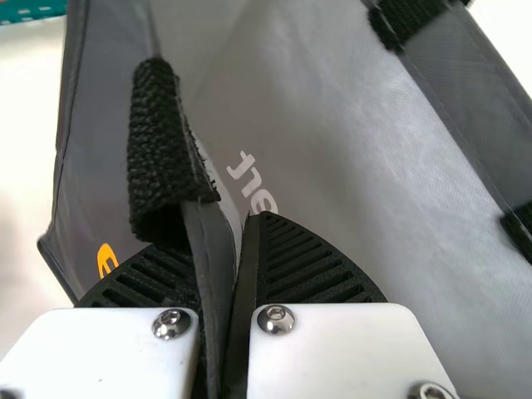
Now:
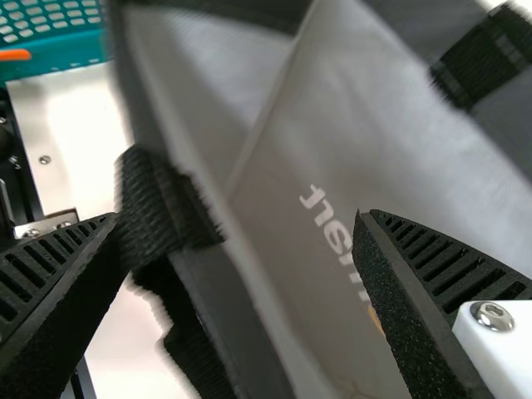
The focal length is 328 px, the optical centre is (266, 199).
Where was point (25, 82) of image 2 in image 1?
out of view
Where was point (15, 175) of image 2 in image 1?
out of view
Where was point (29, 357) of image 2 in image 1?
on the gripper
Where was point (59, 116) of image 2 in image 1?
out of view
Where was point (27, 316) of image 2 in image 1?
on the gripper
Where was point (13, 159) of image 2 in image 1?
out of view
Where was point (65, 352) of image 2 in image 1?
on the gripper
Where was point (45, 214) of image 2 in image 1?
out of view
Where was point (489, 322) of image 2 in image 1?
on the gripper
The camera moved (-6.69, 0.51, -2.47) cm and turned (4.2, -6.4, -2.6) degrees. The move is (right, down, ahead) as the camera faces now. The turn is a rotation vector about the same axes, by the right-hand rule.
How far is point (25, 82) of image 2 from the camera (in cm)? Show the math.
Same point in image 1: out of view, so can't triangulate
Estimated depth ≈ 49.8 cm
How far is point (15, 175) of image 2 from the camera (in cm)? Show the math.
Same point in image 1: out of view, so can't triangulate
Estimated depth ≈ 44.9 cm
